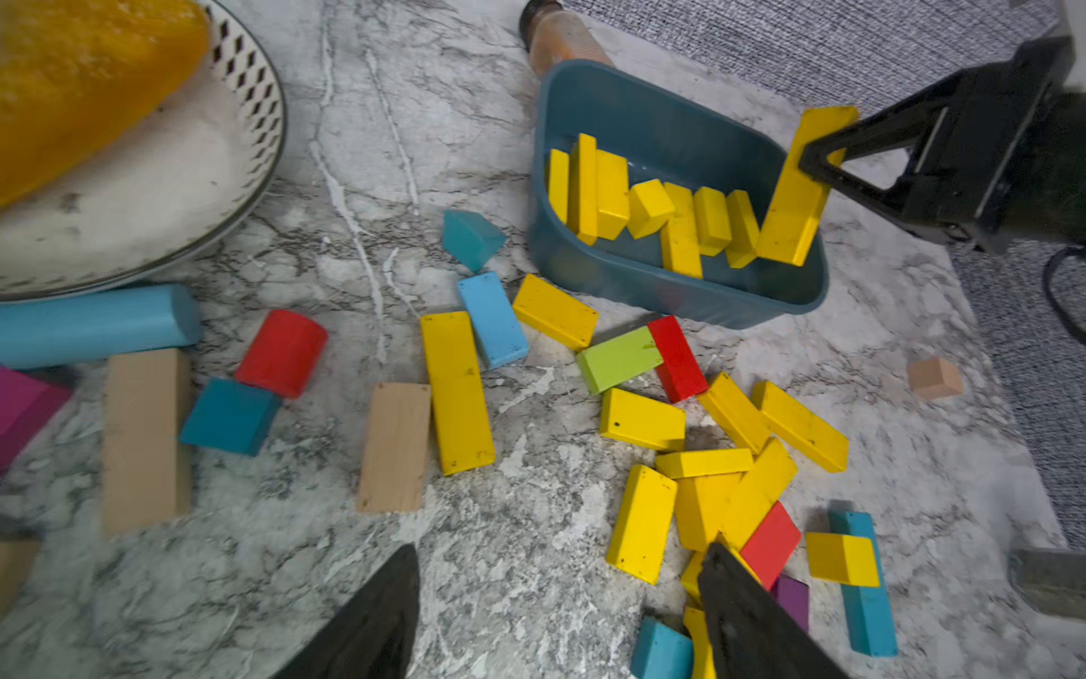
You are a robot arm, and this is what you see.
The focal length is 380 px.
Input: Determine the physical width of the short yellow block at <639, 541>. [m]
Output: Around 0.033 m, I'd say.
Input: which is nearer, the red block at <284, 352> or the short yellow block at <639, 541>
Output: The red block is the nearer one.
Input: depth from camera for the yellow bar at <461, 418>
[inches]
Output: It's roughly 8.5 in from the lens.
